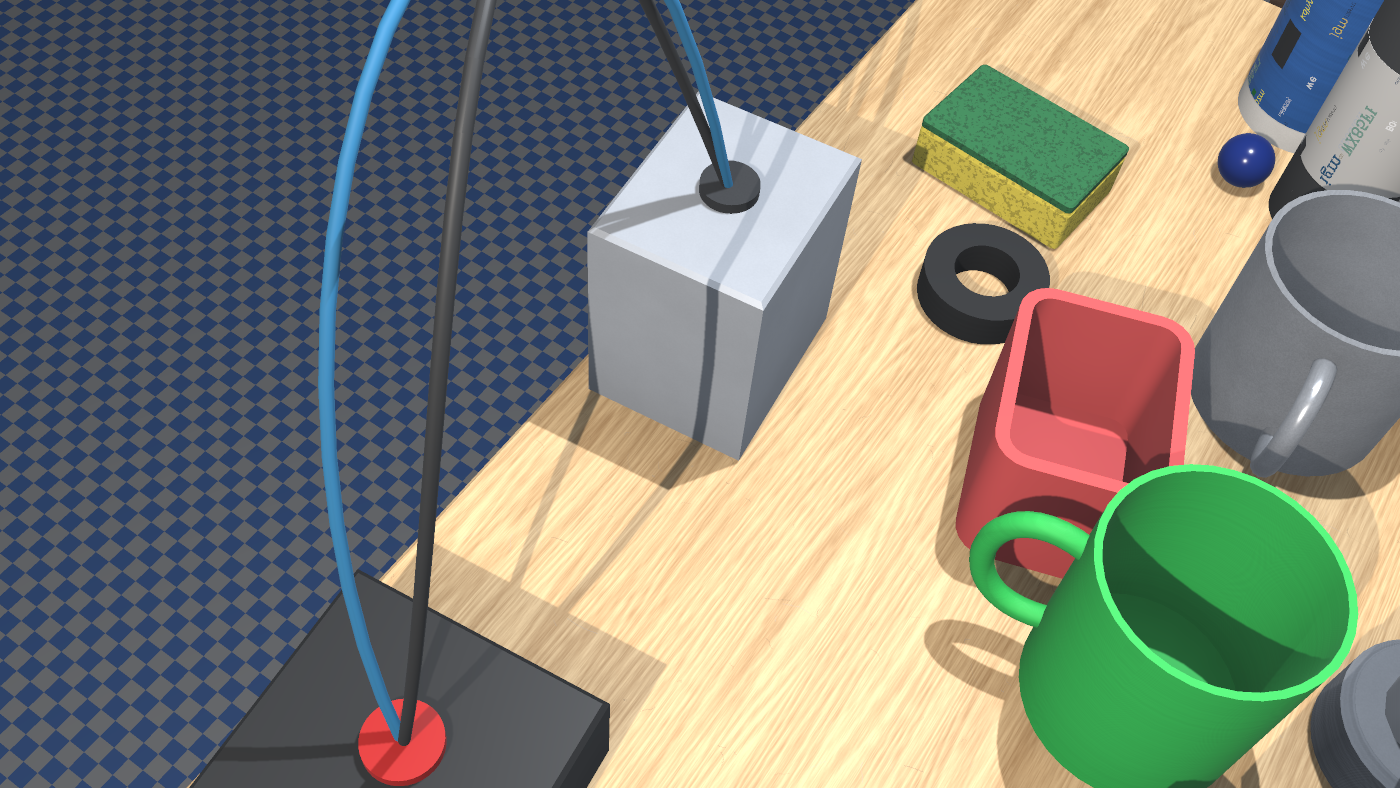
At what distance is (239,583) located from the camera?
1.454m

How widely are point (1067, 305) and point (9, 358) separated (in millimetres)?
1399

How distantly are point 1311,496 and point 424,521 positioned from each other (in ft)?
1.445

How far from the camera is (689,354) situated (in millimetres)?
568

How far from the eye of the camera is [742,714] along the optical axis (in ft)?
1.788

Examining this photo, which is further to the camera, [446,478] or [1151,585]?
[446,478]

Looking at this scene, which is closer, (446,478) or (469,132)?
(469,132)

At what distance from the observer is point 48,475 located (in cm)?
151.3

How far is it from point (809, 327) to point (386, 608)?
0.770 ft

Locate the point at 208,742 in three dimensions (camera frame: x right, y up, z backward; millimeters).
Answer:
(-487, -345, -1354)

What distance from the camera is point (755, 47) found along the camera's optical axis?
1990mm

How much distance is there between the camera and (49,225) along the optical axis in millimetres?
1716

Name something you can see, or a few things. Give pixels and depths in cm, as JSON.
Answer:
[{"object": "mug", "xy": [1195, 605], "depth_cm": 56.8}]

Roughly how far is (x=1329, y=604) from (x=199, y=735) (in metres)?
1.160

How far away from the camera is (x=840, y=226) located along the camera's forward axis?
59.3cm

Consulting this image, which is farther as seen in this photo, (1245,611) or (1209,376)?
(1209,376)

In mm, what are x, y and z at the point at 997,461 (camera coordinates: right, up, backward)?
(118, -27, -544)

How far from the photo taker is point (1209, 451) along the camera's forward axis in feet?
2.076
